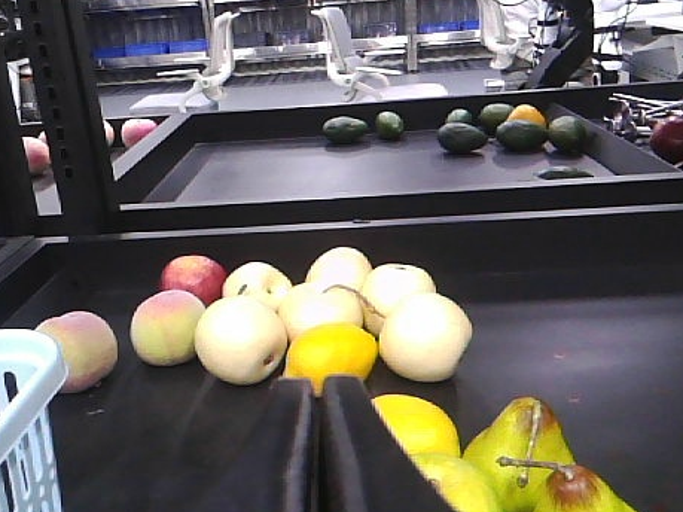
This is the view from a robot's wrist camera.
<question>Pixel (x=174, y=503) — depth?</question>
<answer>53.5 cm</answer>
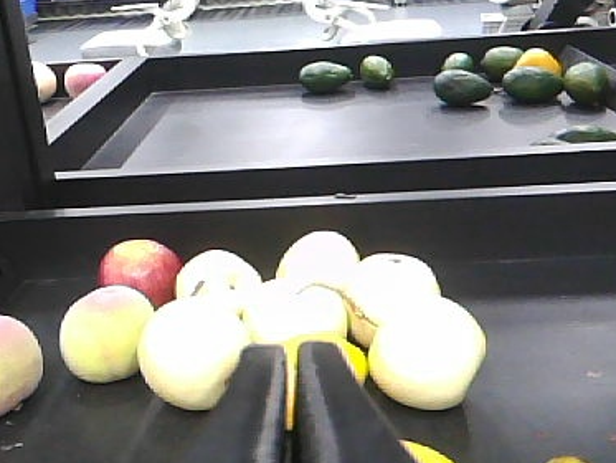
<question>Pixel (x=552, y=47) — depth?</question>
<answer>150.8 cm</answer>
